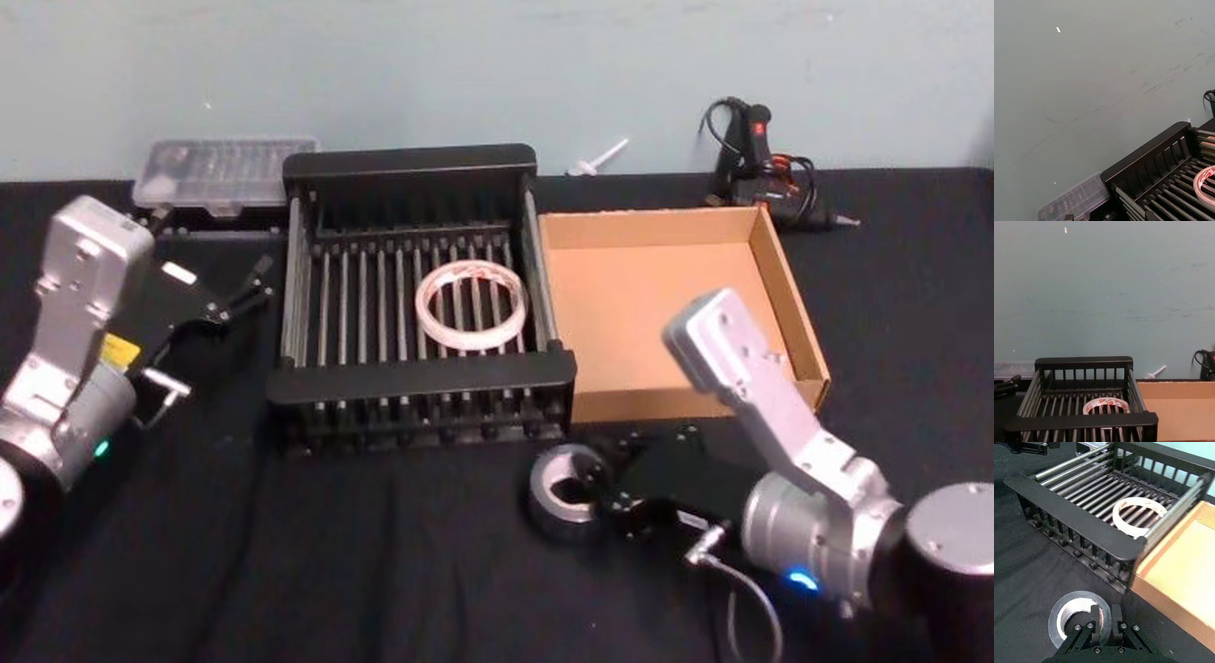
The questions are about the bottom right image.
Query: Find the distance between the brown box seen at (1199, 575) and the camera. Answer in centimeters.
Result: Approx. 25.8 centimeters
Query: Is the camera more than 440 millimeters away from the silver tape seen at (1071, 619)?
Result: No
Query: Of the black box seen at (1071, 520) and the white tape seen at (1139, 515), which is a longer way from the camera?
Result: The white tape
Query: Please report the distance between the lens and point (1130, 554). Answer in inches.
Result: Approx. 6.5 inches
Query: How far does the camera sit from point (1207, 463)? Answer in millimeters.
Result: Approx. 297 millimeters
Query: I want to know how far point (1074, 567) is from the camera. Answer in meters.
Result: Approx. 0.259 meters
